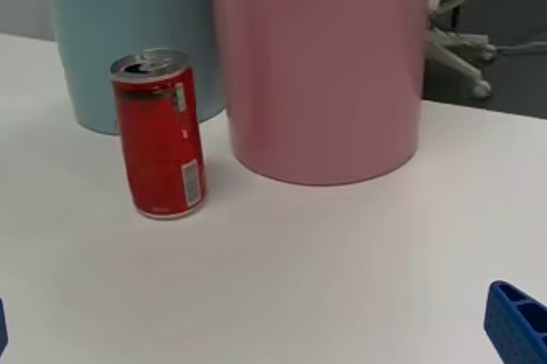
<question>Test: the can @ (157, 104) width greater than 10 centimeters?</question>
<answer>no</answer>
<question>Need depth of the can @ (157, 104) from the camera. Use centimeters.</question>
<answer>39.6 centimeters</answer>
